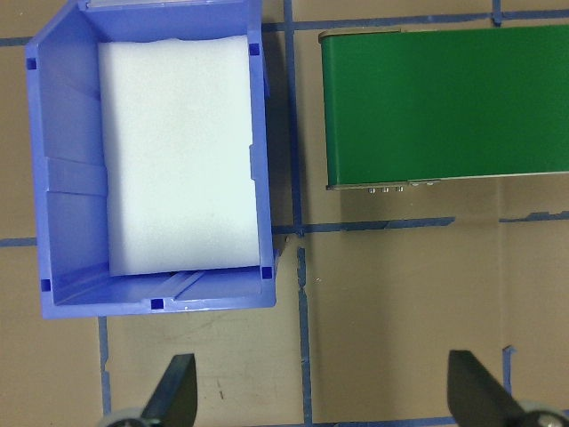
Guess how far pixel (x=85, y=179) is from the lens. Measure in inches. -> 16.5 inches
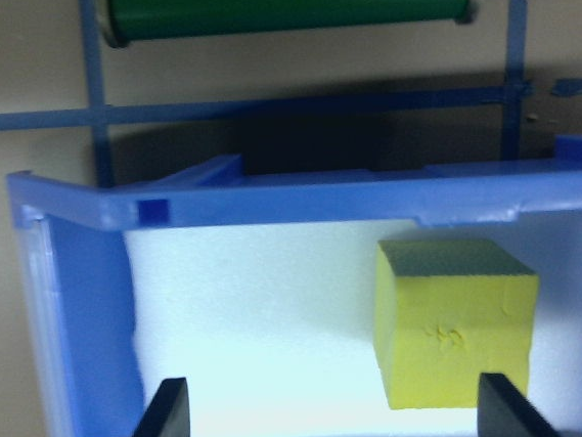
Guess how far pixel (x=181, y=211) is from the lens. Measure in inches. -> 5.8 inches
